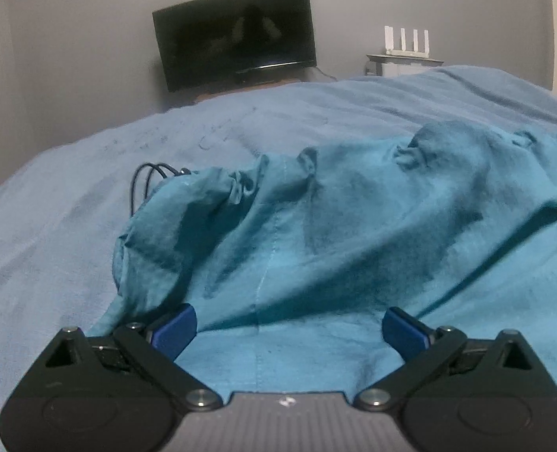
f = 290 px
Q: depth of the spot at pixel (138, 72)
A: approx. 146.3 cm
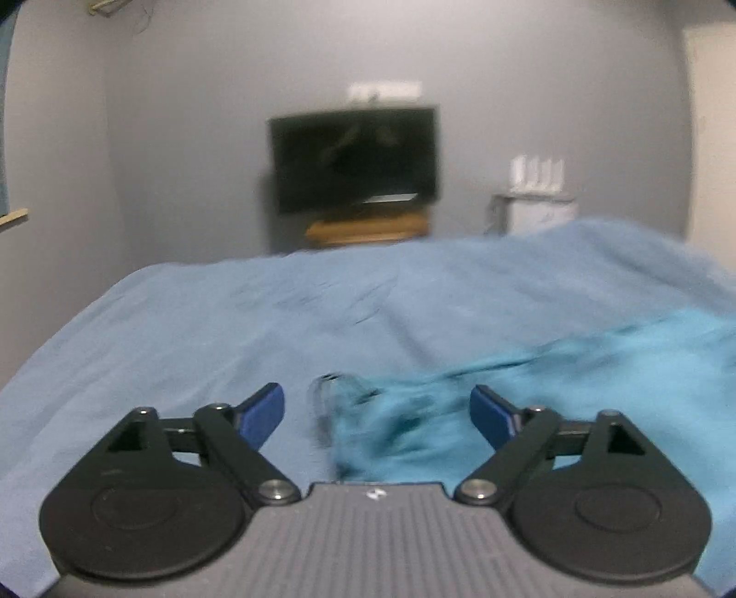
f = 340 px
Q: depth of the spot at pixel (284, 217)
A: approx. 178.8 cm
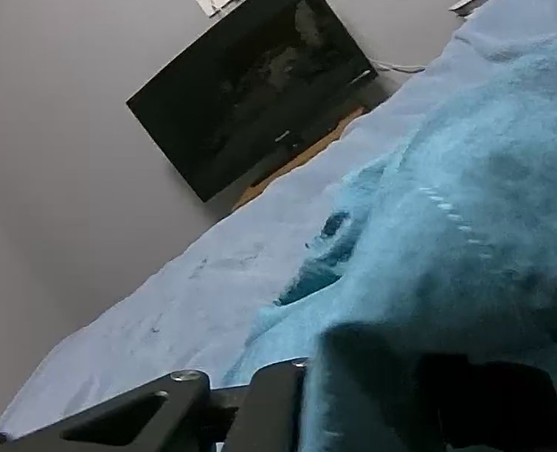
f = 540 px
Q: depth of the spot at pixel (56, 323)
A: approx. 262.3 cm
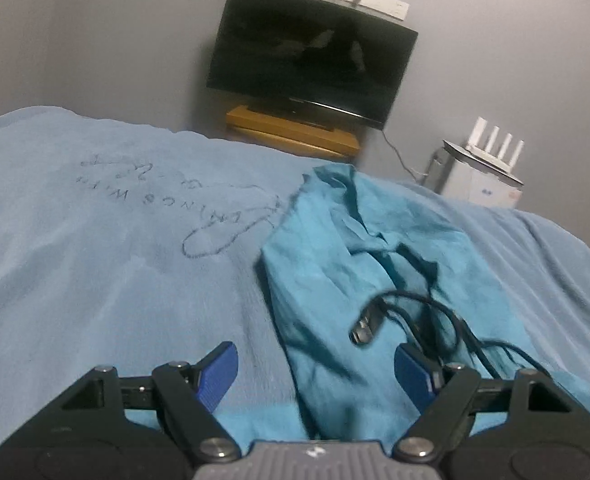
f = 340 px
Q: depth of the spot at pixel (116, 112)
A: approx. 156.6 cm
